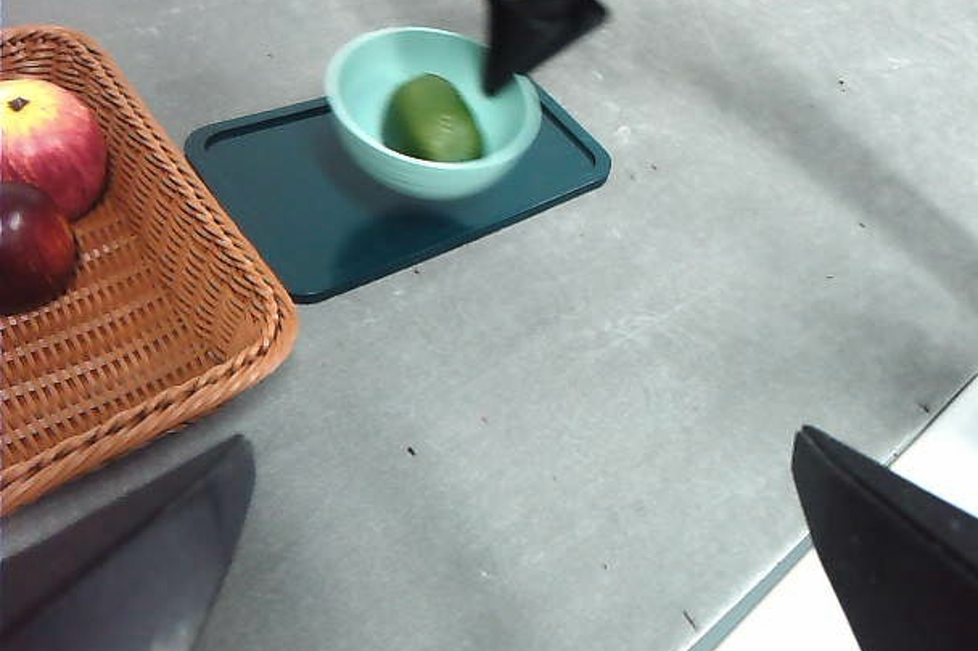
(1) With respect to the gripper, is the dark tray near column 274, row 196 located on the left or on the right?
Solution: Left.
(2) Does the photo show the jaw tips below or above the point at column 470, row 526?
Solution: Above.
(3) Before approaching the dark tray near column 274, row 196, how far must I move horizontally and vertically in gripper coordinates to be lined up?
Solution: 0.165 m left, 0.047 m down.
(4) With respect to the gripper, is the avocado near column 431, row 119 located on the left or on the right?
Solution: Left.
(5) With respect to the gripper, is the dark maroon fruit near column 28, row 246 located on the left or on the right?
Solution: Left.
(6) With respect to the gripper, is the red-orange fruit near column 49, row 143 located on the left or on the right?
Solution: Left.
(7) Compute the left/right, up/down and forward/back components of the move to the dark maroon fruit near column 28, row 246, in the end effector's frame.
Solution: 0.241 m left, 0.040 m down, 0.230 m forward.
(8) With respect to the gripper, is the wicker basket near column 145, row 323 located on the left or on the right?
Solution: Left.
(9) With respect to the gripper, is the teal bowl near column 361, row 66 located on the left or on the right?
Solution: Left.
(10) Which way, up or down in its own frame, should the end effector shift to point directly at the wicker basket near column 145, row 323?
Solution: Down.
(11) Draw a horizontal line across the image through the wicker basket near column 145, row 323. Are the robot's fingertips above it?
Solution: No.
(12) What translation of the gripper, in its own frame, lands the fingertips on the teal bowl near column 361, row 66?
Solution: 0.106 m left, 0.033 m up, 0.373 m forward.
